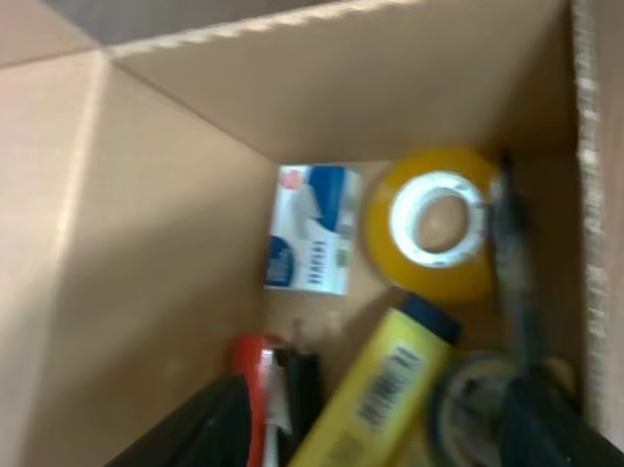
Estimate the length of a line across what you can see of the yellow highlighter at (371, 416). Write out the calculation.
Real size: about 2.3 cm
Endpoints: (336, 393), (403, 436)
Size in the image = sqrt((403 - 336)^2 + (436 - 393)^2) = 80 px
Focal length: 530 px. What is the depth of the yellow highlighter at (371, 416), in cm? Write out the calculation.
Depth = focal length * real size / size in the image = 530 * 2.3 / 80 = 15.2 cm
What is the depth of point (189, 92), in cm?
17.1
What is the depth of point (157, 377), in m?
0.173
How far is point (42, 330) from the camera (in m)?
0.140
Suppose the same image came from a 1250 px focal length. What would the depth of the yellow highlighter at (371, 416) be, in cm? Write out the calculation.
Depth = focal length * real size / size in the image = 1250 * 2.3 / 80 = 35.9 cm
